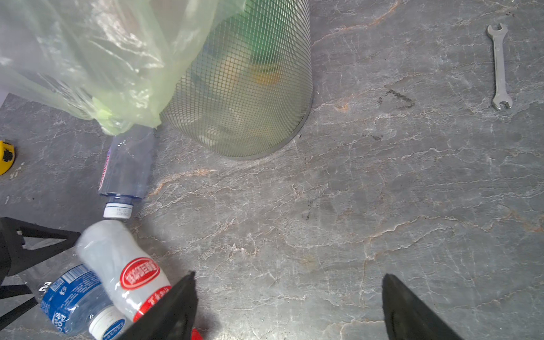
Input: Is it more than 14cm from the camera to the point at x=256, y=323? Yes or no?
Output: yes
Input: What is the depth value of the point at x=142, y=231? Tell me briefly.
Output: It's 35.2cm away.
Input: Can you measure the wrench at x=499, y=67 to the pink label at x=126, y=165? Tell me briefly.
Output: It comes to 55.8cm.
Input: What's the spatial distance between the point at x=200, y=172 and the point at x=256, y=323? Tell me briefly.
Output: They're about 21.4cm apart.
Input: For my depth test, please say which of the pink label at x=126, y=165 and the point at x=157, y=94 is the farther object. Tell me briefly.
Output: The pink label at x=126, y=165 is more distant.
